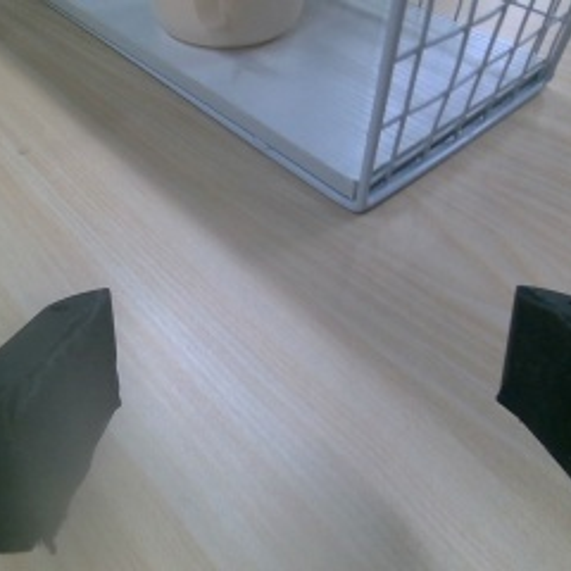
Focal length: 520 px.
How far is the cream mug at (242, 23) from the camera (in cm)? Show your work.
Real span ≈ 6.9 cm
Edge pixels: (162, 23), (293, 23)
Span in pixels = 293 − 162 = 131 px
Depth = focal length × real span / span in pixels = 520 × 6.9 / 131 = 27.4 cm
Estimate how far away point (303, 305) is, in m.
0.18
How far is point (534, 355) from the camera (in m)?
0.09
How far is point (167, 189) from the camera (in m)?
0.22
